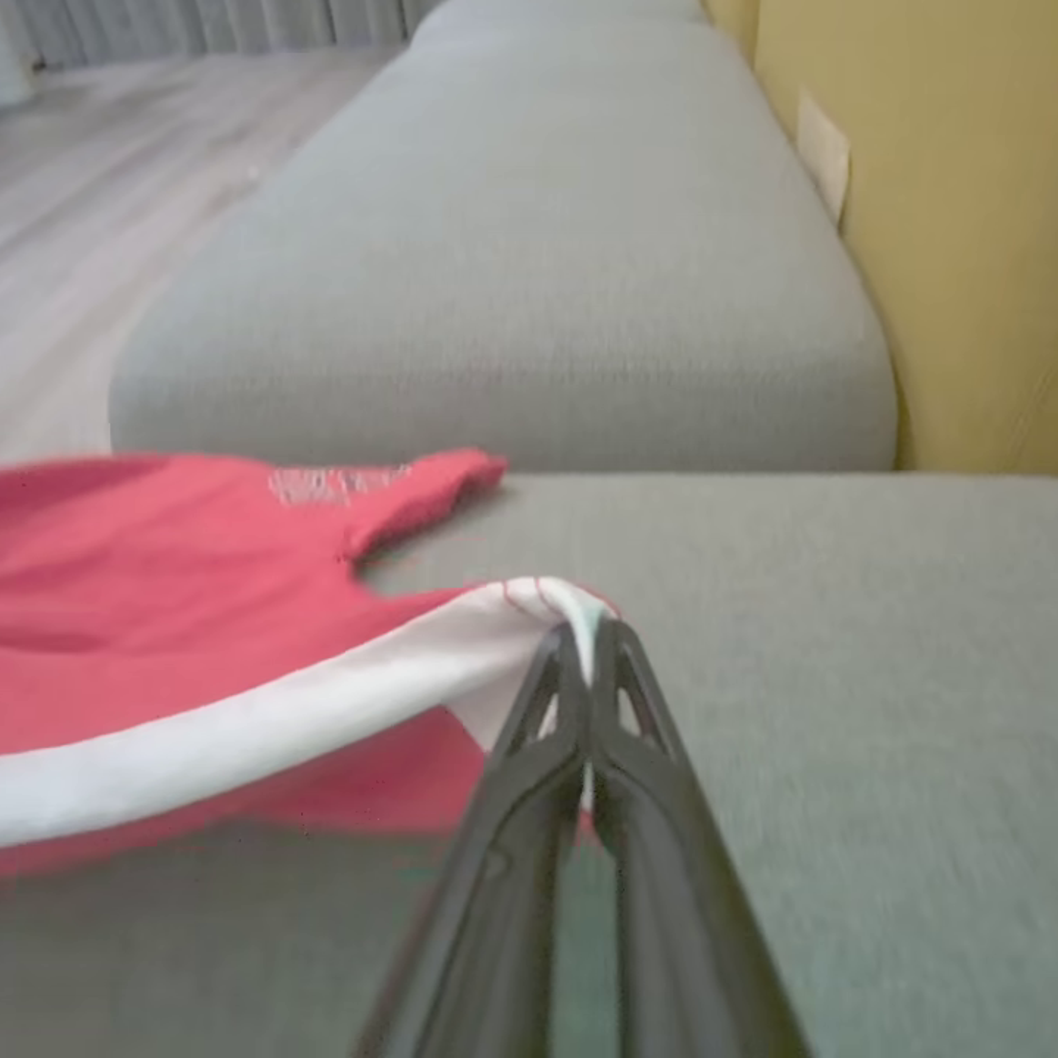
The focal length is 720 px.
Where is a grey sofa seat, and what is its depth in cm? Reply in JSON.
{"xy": [531, 276], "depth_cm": 49.5}
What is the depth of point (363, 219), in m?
0.556
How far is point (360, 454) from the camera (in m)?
0.478
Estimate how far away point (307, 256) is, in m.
0.525
